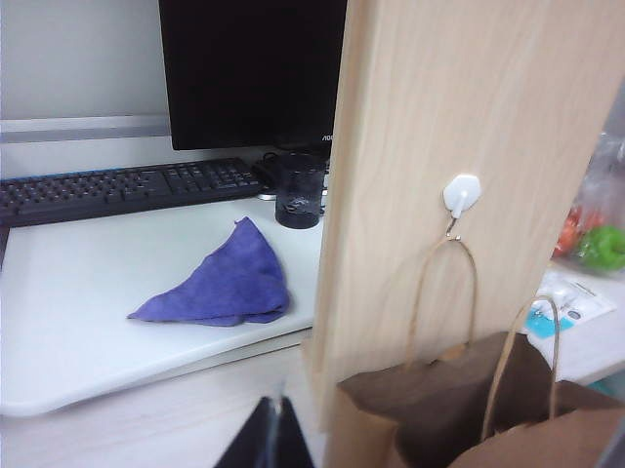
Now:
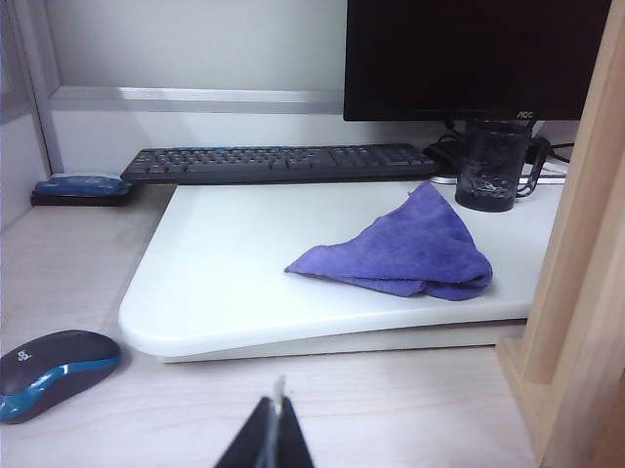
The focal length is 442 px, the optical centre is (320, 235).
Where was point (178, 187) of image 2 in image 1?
[11, 231]
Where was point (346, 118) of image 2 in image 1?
[175, 147]
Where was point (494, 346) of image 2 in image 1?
[299, 345]
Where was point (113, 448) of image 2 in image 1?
out of view
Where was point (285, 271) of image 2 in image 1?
[128, 318]
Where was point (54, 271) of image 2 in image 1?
out of view
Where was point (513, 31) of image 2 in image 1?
[310, 73]
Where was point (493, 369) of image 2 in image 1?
[296, 364]
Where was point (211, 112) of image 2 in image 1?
[35, 142]
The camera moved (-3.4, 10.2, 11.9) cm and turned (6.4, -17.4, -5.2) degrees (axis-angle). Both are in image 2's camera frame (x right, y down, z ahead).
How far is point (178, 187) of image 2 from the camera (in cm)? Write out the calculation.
In image 1: (11, 231)
Lens distortion: small
Corrected for the turn = (11, 231) rotated by (-6.4, 17.4, 5.2) degrees = (179, 259)
Disparity in y = 259 - 187 = 72 px
Pixels from centre = 259 - 235 = 24 px
Depth = (focal length · move down - pixels from centre · move ahead) / disparity = (442 · 10.2 - 24 · 11.9) / 72 = (4508.4 - 285.6) / 72 = 4222.8 / 72 = 58.7 cm
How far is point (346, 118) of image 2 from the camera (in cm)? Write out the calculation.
In image 1: (175, 147)
Lens distortion: small
Corrected for the turn = (175, 147) rotated by (-6.4, 17.4, 5.2) degrees = (321, 195)
Disparity in y = 195 - 118 = 77 px
Pixels from centre = 195 - 235 = -40 px
Depth = (focal length · move down - pixels from centre · move ahead) / disparity = (442 · 10.2 - (-40) · 11.9) / 77 = (4508.4 - (-476)) / 77 = 4984.4 / 77 = 64.7 cm
